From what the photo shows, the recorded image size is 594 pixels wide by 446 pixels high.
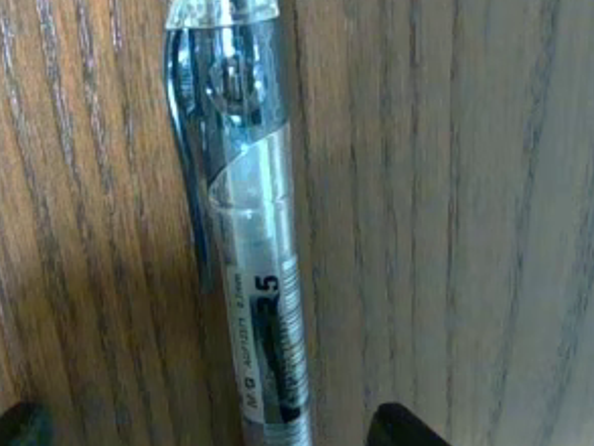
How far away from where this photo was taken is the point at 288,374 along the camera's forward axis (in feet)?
0.32

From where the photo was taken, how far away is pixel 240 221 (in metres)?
0.09

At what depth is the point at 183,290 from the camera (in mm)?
98

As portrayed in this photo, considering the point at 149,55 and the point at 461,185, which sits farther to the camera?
the point at 461,185

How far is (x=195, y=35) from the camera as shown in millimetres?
78

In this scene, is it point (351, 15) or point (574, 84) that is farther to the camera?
point (574, 84)

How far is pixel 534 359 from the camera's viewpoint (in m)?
0.13

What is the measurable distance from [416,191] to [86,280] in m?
0.05

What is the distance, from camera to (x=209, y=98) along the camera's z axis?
0.261ft

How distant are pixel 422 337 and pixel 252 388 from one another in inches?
1.40

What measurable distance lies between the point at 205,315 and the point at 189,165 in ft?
0.09

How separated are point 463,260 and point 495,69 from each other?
0.105 feet

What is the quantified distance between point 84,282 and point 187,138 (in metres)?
0.03

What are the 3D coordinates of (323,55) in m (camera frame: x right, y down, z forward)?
(0.003, -0.024, 0.094)

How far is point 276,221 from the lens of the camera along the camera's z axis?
90 mm

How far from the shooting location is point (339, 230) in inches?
4.15

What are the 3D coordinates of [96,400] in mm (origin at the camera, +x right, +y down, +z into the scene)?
(-31, 27, 98)

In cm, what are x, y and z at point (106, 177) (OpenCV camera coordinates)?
(-2.6, -0.6, 8.7)

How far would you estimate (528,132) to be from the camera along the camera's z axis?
0.11 m

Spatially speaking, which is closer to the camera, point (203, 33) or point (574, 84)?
point (203, 33)
